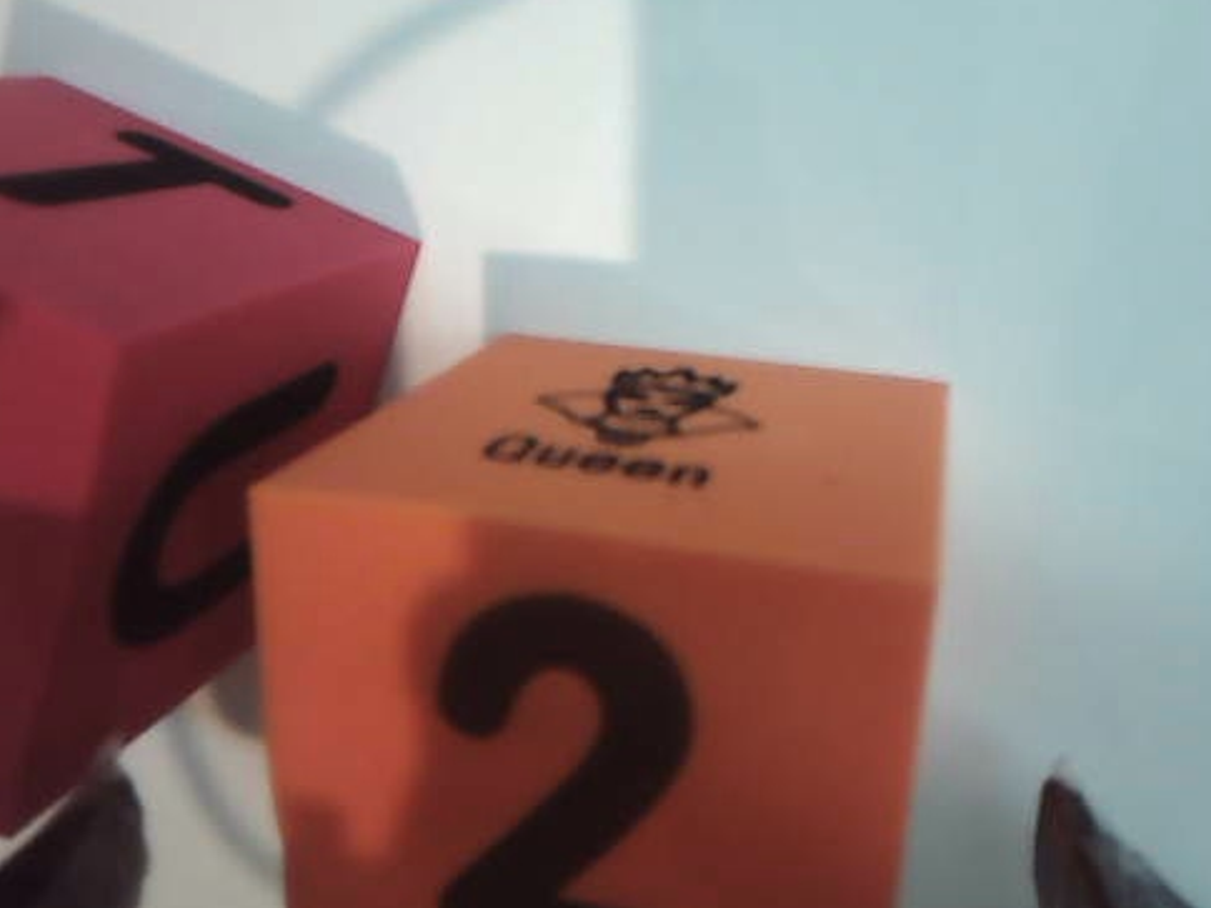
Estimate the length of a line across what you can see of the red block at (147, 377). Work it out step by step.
Actual size ~ 6.9 cm
Edge pixels: (147, 121), (147, 724)
Size in pixels = 724 - 121 = 603 px
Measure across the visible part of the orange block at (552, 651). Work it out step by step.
Actual size ~ 5.2 cm
Edge pixels: (263, 651), (927, 651)
Size in pixels = 927 - 263 = 664 px
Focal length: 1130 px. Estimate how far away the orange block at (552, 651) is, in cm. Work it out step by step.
Depth = focal length * actual size / size in pixels = 1130 * 5.2 / 664 = 8.8 cm
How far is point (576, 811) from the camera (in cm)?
8.9
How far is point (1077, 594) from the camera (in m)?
0.129
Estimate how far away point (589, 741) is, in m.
0.088
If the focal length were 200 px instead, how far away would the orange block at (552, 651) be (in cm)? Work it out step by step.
Depth = focal length * actual size / size in pixels = 200 * 5.2 / 664 = 1.6 cm
